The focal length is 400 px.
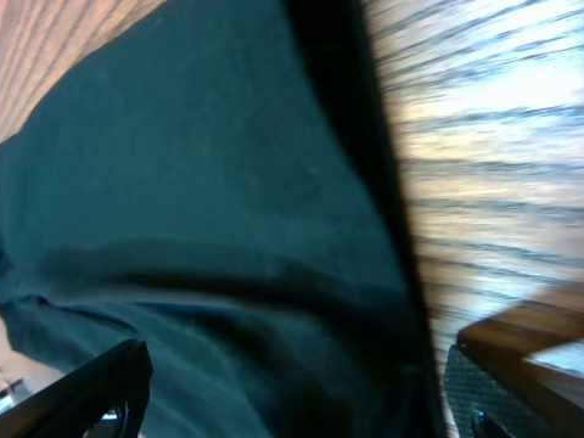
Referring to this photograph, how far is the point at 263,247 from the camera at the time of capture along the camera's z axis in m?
0.127

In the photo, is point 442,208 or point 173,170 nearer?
point 442,208

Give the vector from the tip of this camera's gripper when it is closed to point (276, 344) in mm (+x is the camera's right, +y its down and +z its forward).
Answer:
(-7, 9, 41)

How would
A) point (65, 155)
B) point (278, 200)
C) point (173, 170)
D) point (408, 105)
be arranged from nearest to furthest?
point (408, 105), point (278, 200), point (173, 170), point (65, 155)

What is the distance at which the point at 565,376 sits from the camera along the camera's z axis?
80mm

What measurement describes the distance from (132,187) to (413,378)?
0.132 metres

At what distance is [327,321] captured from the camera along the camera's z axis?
0.117 metres

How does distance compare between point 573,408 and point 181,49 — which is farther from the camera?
point 181,49

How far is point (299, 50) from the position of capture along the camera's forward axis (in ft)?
0.295

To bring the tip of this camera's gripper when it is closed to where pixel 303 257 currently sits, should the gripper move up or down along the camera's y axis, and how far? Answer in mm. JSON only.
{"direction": "up", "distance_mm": 23}

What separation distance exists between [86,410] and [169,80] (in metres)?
0.097

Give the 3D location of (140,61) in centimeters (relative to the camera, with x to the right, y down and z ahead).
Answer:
(-5.1, -5.3, 13.2)

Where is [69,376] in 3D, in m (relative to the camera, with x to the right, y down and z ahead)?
(-0.041, 0.029, 0.072)

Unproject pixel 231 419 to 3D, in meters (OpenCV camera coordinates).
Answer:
(-0.026, 0.088, 0.173)

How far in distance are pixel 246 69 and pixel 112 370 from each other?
7.7 centimetres

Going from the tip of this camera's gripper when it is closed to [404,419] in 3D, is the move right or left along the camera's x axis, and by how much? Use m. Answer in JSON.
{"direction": "right", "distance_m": 0.030}

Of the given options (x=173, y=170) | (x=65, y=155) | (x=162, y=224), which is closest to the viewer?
(x=173, y=170)

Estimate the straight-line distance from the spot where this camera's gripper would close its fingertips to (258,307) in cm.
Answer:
4.2

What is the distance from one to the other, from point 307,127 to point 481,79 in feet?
0.135

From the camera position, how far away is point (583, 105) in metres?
0.063

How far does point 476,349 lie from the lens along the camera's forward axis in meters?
0.086

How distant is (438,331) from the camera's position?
97 mm

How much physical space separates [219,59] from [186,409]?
0.170 meters

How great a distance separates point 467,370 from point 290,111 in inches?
2.87

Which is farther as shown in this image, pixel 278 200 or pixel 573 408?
pixel 278 200

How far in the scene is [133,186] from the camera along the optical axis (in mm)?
168

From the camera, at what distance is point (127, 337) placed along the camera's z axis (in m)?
0.230
